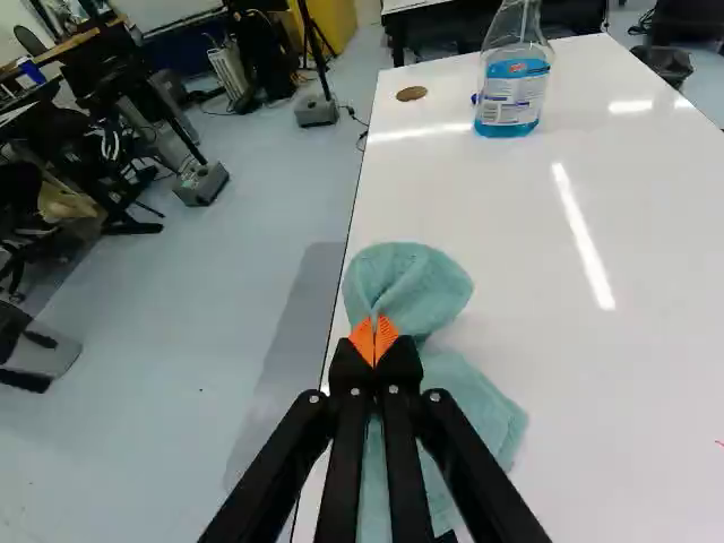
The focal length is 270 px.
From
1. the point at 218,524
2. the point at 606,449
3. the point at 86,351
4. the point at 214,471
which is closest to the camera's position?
the point at 218,524

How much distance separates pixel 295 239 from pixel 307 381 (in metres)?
0.839

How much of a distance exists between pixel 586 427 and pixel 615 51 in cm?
87.3

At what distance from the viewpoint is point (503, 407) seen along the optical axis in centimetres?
23.6

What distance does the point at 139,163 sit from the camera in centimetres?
267.1

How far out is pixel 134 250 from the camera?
1.875m

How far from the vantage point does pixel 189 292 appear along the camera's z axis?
5.000ft

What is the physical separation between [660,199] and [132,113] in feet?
10.101

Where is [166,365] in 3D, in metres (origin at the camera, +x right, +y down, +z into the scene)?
(-0.980, 0.401, 1.277)

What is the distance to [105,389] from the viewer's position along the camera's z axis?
1.263m

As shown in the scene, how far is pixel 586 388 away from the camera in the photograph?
0.245 m

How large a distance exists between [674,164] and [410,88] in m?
0.576

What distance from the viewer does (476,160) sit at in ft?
1.561

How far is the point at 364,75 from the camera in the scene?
280.1 centimetres

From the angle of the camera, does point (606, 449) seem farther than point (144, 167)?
No

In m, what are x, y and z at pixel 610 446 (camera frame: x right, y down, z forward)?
(0.196, 0.136, 0.217)

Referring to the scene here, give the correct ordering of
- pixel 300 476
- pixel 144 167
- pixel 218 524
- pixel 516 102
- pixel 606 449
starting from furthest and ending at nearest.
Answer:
pixel 144 167
pixel 516 102
pixel 606 449
pixel 300 476
pixel 218 524

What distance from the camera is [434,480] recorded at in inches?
7.57

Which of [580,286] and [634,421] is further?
[580,286]

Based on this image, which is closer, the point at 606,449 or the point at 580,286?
the point at 606,449

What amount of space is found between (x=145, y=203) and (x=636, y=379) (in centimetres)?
303.9

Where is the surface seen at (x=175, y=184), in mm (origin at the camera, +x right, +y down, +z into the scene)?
(-1461, -723, 1992)

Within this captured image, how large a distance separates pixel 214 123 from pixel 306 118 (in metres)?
1.383
